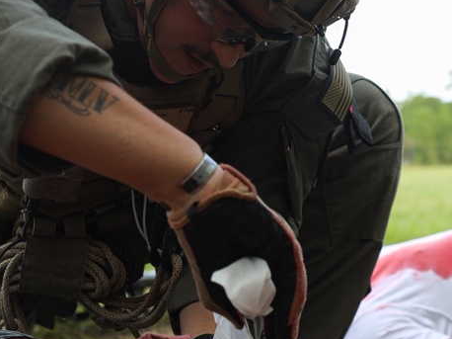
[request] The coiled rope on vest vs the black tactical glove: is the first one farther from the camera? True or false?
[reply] true
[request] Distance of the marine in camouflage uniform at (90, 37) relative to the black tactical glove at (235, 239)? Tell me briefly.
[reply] Somewhere around 0.47 meters.
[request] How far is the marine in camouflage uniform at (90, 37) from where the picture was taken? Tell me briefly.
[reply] Depth: 1.76 meters.
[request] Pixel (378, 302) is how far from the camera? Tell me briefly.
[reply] About 2.12 meters.
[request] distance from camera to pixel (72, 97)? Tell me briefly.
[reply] About 1.43 meters from the camera.
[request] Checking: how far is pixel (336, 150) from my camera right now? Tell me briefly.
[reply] Roughly 2.01 meters from the viewpoint.
